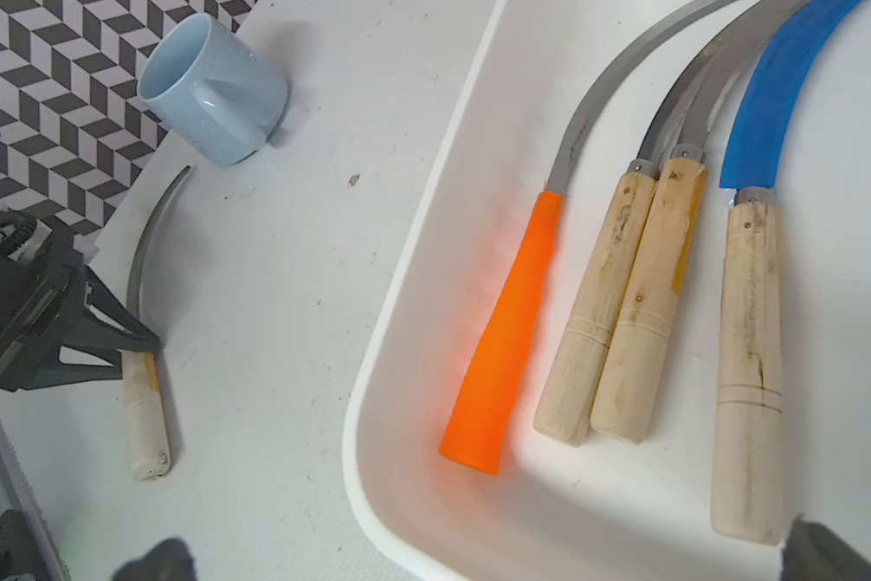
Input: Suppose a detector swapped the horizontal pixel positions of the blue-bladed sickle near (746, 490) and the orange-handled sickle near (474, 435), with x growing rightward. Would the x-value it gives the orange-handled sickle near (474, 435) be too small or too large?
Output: too large
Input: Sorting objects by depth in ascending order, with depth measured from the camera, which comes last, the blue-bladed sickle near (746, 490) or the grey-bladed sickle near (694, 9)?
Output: the grey-bladed sickle
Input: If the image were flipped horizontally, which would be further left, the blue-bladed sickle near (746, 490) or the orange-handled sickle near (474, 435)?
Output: the blue-bladed sickle
